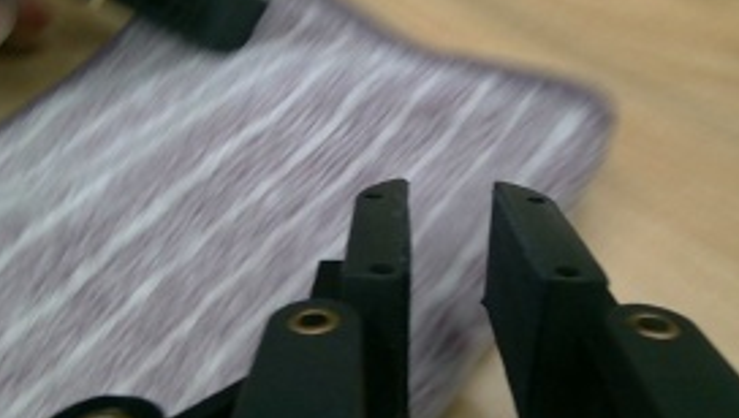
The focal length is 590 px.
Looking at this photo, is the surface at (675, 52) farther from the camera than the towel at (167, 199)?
yep
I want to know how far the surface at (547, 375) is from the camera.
7.6 centimetres
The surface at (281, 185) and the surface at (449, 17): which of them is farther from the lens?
the surface at (449, 17)
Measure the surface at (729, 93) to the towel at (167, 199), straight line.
16.8 centimetres
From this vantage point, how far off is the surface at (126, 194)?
16.2 centimetres
